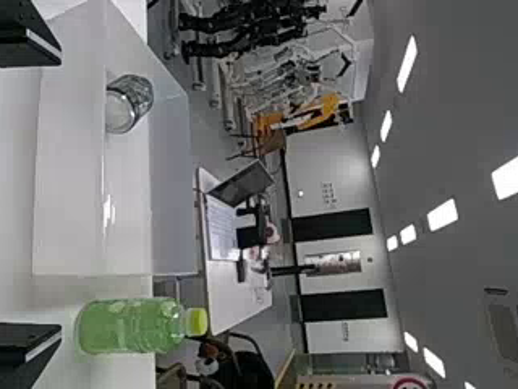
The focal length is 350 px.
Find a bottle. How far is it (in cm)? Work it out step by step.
Position in the image: (135, 324)
Edge pixels: (76, 327), (207, 324)
Apparent size = √((207 - 76)² + (327 - 324)²) = 131 px
Real size ≈ 15.5 cm
Distance from the camera = focal length × real size / apparent size = 350 × 15.5 / 131 = 41.4 cm
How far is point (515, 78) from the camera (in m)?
2.802
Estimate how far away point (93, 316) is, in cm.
41.3
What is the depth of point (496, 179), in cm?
321.6
